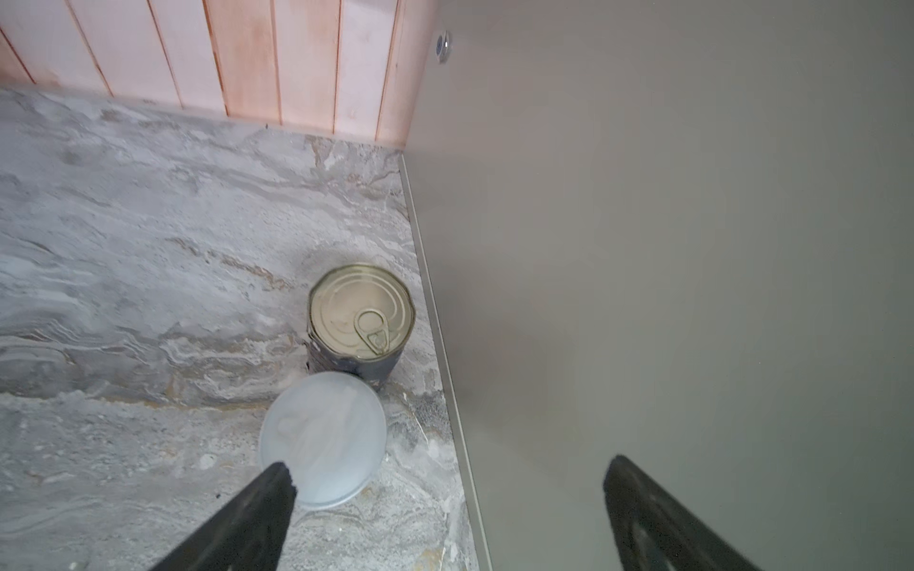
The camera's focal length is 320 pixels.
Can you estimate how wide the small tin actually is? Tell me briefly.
Around 6.9 cm across.

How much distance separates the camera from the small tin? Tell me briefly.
22.8 cm or so.

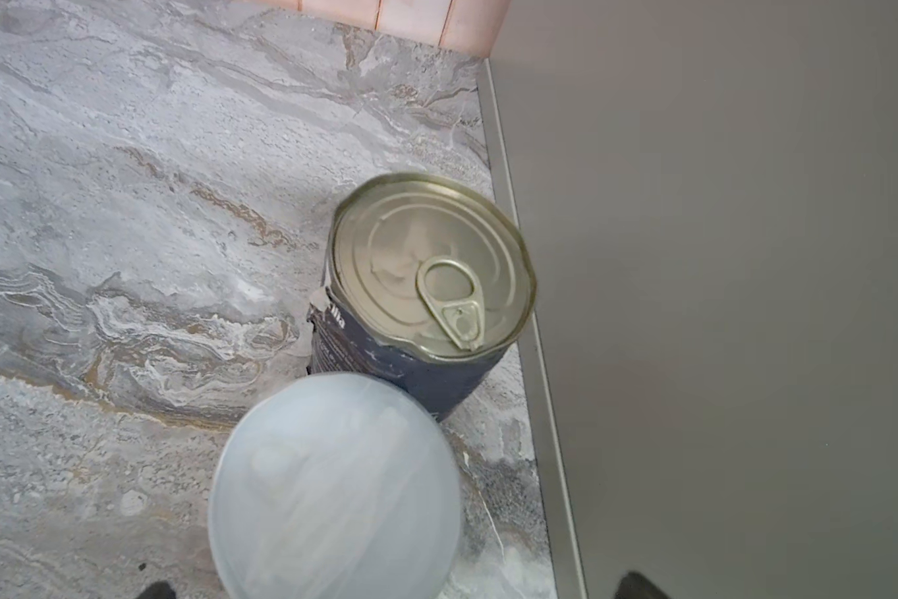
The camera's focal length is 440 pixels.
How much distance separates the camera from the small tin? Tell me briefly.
14.2 cm or so.

